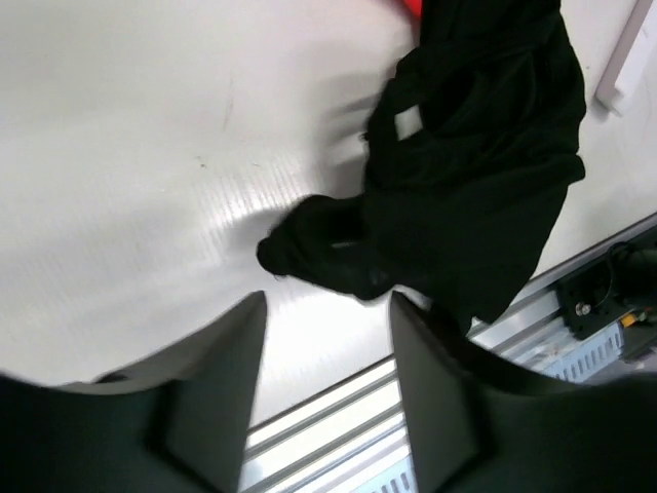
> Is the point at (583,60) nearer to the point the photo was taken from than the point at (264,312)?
no
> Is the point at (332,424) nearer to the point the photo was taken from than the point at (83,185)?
no
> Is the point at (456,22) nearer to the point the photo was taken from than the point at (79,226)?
no
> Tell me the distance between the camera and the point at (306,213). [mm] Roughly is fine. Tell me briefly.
Roughly 271 millimeters.
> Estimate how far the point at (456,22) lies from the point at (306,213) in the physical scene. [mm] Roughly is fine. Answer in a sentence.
That's roughly 215 millimeters.
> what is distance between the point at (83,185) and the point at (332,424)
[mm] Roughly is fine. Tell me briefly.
Roughly 263 millimeters.
